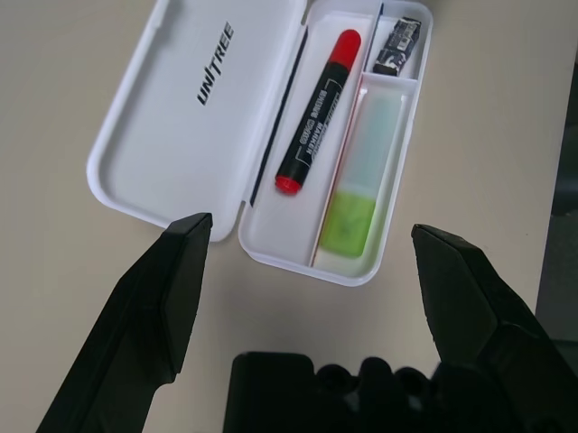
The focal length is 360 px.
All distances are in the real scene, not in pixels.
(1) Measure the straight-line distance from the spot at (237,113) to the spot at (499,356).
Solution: 191 millimeters
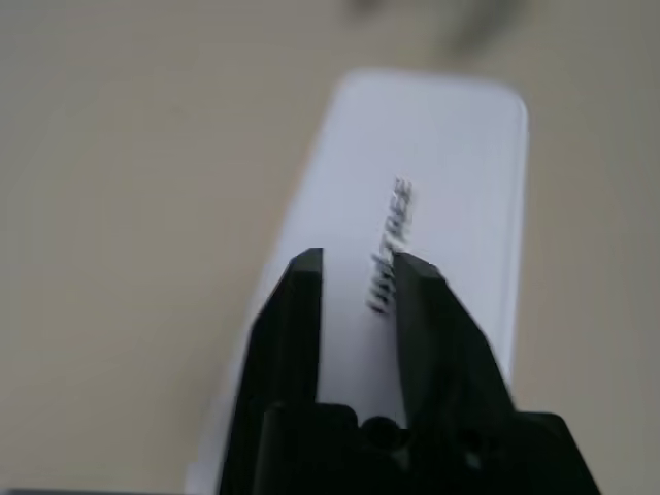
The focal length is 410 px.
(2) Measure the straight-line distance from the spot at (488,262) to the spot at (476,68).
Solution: 122 millimeters
